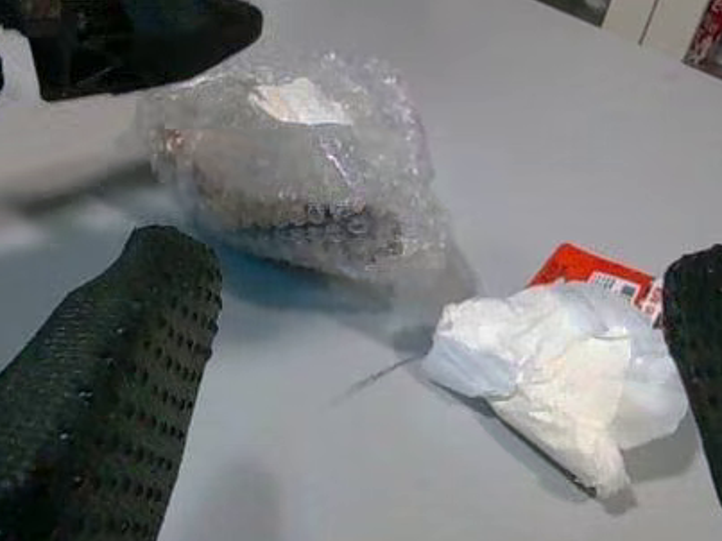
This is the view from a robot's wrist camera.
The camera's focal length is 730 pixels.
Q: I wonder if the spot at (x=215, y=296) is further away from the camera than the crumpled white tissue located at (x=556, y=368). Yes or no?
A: No.
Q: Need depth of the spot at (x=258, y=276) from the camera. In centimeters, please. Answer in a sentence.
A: The z-distance from the camera to the spot at (x=258, y=276) is 25.1 centimeters.
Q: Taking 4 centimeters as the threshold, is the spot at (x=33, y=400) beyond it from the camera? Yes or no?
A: Yes.
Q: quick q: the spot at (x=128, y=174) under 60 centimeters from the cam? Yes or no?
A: Yes.
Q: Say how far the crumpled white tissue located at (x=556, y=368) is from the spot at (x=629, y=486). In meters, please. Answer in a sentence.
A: The direct distance between the crumpled white tissue located at (x=556, y=368) and the spot at (x=629, y=486) works out to 0.039 meters.
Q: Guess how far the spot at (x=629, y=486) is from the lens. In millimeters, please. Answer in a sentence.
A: The distance from the camera to the spot at (x=629, y=486) is 204 millimeters.
